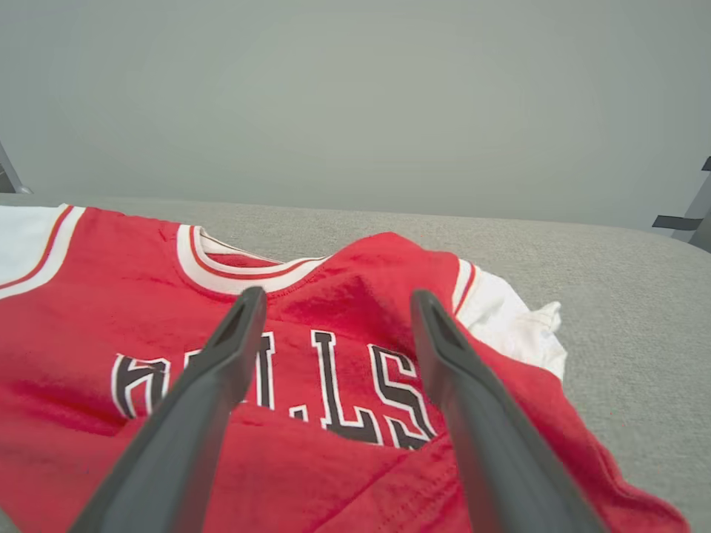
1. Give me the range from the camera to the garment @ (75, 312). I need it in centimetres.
20.1 centimetres
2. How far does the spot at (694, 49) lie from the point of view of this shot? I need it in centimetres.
43.6 centimetres
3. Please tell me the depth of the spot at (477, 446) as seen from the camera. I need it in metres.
0.067 metres
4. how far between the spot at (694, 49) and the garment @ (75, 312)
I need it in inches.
26.6 inches
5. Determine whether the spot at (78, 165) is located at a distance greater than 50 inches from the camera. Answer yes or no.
No
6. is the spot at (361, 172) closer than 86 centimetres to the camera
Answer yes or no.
Yes
